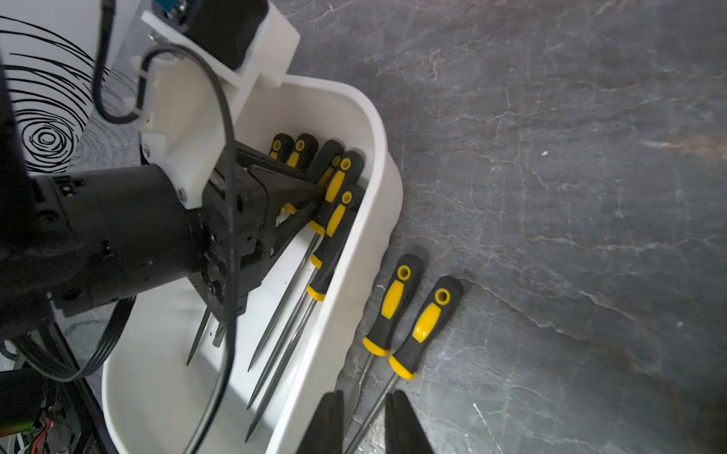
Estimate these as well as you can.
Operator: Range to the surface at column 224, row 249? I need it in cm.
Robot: 14.3 centimeters
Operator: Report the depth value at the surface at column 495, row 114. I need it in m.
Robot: 0.195 meters
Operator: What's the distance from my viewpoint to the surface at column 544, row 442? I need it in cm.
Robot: 14.8 centimeters
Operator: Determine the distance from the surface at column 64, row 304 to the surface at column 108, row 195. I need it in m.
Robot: 0.042 meters
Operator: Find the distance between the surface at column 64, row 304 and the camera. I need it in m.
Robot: 0.117 meters
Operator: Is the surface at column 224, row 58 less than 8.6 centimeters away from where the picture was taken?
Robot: Nope
